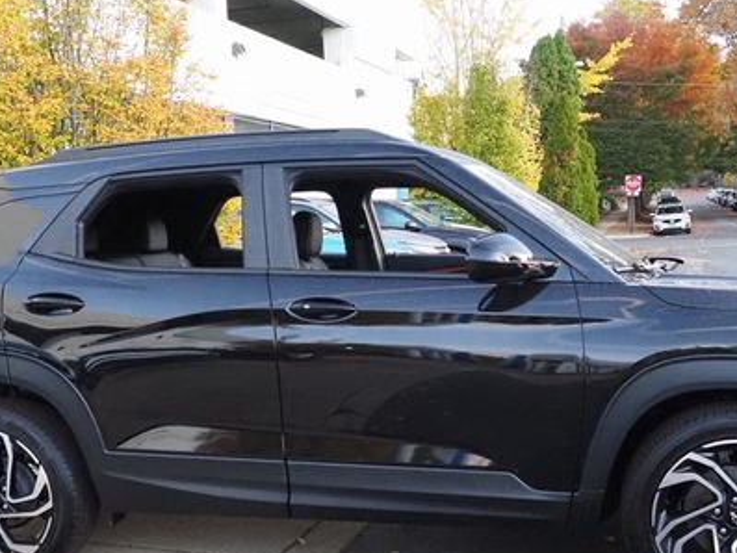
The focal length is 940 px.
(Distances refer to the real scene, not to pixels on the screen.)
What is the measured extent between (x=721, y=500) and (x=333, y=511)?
58.5 inches

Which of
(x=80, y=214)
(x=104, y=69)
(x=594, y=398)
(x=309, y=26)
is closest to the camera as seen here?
(x=594, y=398)

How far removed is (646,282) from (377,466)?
1.26m

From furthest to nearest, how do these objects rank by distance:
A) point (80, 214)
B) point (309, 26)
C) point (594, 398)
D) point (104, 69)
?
1. point (309, 26)
2. point (104, 69)
3. point (80, 214)
4. point (594, 398)

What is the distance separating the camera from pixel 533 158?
21.4m

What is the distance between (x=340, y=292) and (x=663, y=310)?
4.01 feet

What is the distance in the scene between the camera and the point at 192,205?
4.68 metres

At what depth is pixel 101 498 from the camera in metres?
3.95

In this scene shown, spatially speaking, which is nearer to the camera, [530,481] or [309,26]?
[530,481]

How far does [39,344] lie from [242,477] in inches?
39.9

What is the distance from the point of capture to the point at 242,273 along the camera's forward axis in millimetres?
3803

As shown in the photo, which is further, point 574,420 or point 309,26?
point 309,26

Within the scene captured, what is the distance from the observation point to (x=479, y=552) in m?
4.22

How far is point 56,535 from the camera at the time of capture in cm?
393

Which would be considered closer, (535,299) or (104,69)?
(535,299)

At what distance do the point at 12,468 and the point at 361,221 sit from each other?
2024 millimetres

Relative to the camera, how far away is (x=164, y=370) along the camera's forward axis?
3789 millimetres

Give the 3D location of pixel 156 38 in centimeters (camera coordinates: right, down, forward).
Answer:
(-188, -212, 859)

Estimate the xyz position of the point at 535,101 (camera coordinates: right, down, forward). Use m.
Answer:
(4.59, -4.79, 25.93)

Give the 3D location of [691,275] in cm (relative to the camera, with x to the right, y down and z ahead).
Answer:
(133, 0, 382)

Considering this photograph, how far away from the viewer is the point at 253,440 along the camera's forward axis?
12.3ft

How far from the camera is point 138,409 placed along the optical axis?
12.6ft

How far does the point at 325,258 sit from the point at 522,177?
15.8m
